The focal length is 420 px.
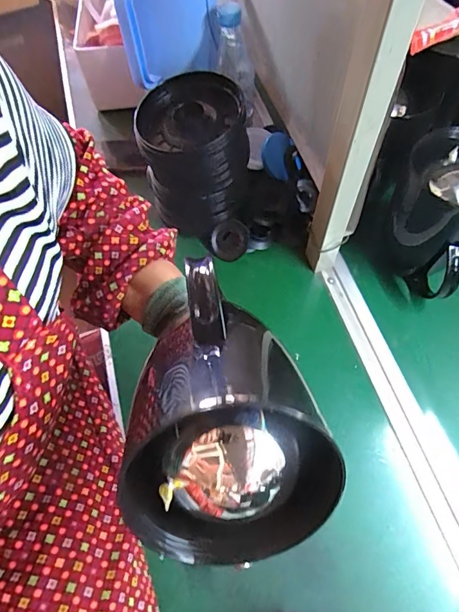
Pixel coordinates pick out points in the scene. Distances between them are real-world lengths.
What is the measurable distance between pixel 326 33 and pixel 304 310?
1.148 ft

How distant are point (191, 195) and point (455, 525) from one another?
0.524 metres

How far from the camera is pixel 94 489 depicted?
411 mm

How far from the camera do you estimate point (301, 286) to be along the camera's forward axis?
631 millimetres

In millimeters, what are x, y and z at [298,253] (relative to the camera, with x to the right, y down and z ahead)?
(109, -82, 668)

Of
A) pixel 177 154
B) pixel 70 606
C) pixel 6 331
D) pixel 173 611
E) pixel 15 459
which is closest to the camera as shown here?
pixel 6 331

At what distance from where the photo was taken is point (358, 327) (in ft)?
1.934

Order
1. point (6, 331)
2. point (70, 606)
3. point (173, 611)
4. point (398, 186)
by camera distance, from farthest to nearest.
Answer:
1. point (398, 186)
2. point (173, 611)
3. point (70, 606)
4. point (6, 331)

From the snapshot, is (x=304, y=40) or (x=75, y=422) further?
(x=304, y=40)

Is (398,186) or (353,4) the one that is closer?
(353,4)

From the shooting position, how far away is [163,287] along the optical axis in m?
0.404

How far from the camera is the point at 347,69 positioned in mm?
495

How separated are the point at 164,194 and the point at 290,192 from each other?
0.210 meters

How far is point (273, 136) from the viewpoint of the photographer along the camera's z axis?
0.692 metres

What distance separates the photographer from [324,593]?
44.0 cm

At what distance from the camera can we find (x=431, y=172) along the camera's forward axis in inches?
20.39

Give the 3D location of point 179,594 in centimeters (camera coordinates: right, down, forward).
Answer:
(-5.3, 30.5, 43.6)

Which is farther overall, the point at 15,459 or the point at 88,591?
the point at 88,591

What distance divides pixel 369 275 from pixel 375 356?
15.4 cm

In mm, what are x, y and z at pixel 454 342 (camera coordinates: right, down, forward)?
(312, 51, 583)

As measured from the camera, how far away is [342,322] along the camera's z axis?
591 mm

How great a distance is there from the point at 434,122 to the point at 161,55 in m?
0.399

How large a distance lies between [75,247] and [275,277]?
0.320 metres
